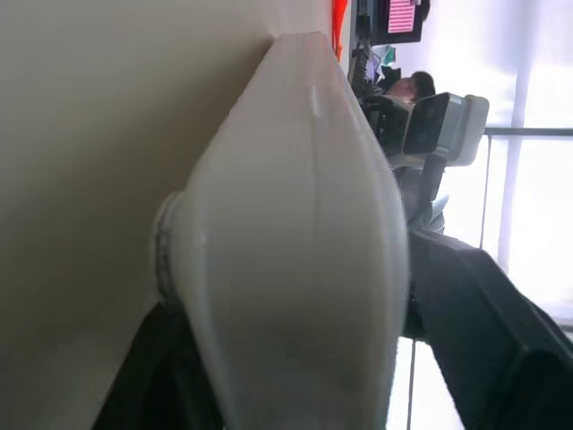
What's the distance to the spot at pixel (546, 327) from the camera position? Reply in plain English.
The spot at pixel (546, 327) sits about 6.0 centimeters away.

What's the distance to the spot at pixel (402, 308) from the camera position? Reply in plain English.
The spot at pixel (402, 308) sits about 6.6 centimeters away.

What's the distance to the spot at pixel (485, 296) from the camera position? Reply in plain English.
The spot at pixel (485, 296) sits about 6.4 centimeters away.

